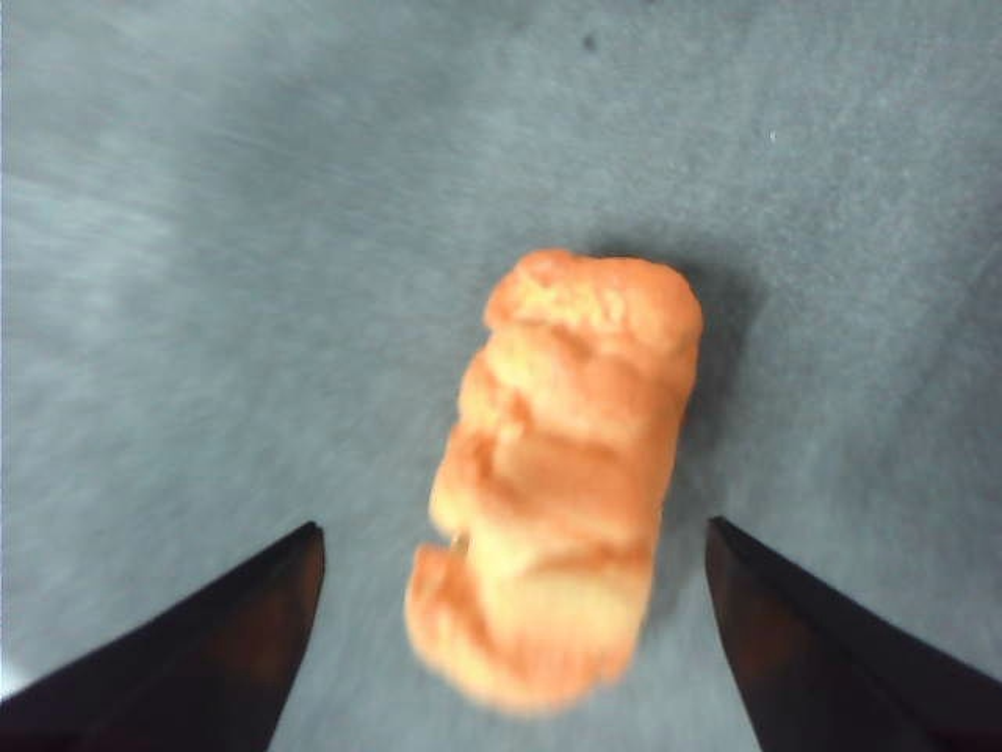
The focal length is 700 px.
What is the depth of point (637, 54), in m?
0.212
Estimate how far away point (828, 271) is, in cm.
18.7
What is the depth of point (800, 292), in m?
0.189
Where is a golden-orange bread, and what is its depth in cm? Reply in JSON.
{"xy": [526, 611], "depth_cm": 15.8}
